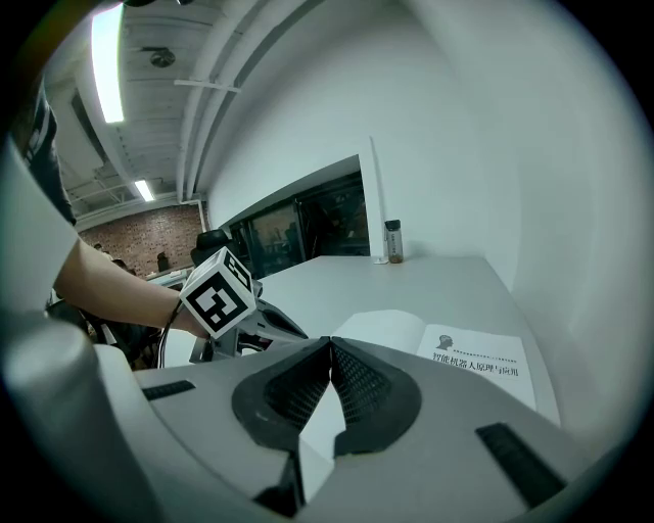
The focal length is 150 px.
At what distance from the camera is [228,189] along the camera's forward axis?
203.5 centimetres

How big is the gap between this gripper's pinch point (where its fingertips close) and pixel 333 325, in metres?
0.249

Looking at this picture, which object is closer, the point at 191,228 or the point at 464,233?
the point at 464,233

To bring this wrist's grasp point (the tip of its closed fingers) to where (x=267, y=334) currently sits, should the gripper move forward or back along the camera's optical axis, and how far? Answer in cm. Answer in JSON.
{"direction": "forward", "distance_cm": 7.6}

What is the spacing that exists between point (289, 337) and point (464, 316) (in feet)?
1.127

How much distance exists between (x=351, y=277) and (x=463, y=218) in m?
0.591

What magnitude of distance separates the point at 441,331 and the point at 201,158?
11.424 ft

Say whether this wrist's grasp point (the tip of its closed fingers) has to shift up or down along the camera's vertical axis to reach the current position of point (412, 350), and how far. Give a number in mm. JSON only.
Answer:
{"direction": "down", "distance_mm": 83}

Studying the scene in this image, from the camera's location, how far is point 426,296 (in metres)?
0.368

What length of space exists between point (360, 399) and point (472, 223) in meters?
0.831

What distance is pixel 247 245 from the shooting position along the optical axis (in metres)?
2.606

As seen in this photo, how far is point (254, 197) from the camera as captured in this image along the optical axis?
1.573m

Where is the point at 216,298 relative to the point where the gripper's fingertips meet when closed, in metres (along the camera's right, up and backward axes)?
(-0.111, 0.014, -0.030)

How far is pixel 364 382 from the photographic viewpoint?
6.6cm

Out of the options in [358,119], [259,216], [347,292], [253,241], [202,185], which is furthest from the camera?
[202,185]

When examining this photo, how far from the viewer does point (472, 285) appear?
1.165ft

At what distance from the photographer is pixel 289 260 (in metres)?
1.992

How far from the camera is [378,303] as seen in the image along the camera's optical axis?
0.388 meters

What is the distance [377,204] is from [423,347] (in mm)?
751

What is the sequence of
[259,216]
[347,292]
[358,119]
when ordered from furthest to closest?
[259,216] > [358,119] > [347,292]

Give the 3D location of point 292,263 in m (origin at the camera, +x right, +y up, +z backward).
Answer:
(-0.488, -0.034, -1.962)

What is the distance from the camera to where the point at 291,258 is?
76.89 inches

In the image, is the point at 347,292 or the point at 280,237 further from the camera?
the point at 280,237

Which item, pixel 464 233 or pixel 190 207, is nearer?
pixel 464 233

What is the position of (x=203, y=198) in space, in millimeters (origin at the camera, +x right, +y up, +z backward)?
(-3190, 1556, -3121)

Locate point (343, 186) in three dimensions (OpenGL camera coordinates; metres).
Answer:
(0.107, 0.605, -1.196)

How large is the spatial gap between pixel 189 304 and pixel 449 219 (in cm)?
89.1
